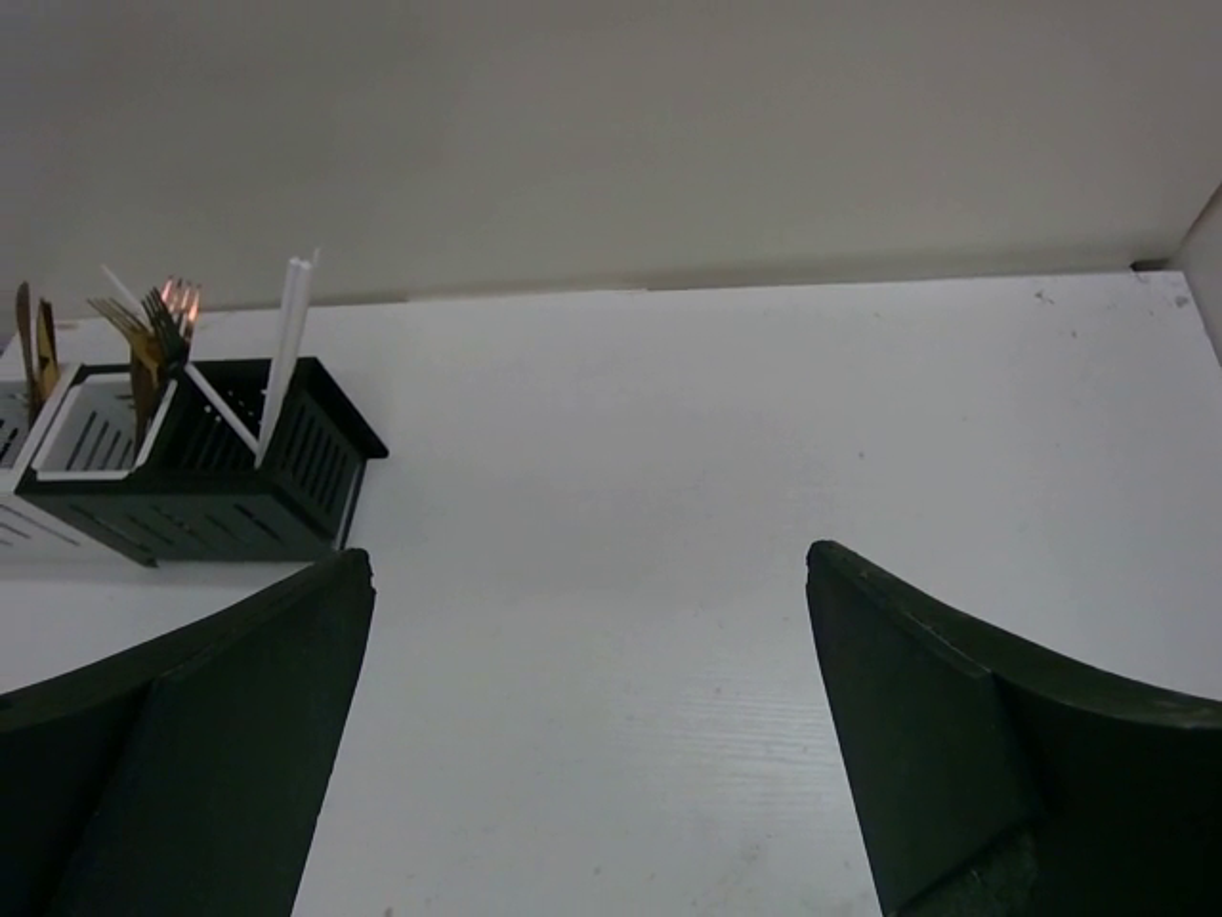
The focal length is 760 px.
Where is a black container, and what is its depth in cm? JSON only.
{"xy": [197, 501], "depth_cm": 48.0}
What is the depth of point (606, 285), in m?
0.69
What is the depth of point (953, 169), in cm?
55.5
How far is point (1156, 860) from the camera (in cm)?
5.7
